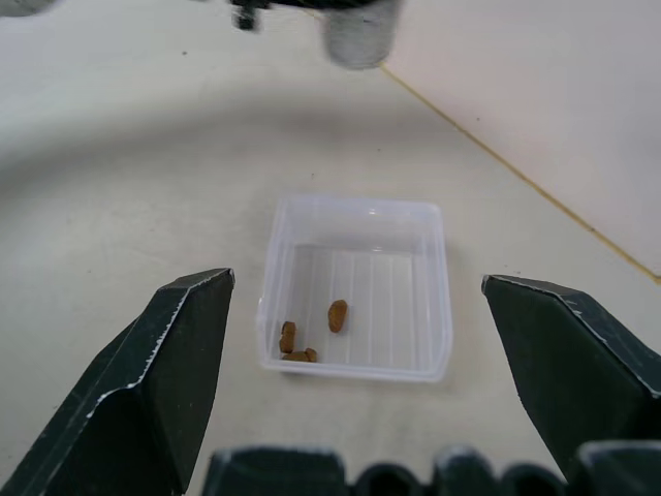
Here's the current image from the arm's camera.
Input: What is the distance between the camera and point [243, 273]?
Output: 10.1 in
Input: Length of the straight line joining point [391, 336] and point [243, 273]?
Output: 3.9 in
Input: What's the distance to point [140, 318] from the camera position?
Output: 2.7 in
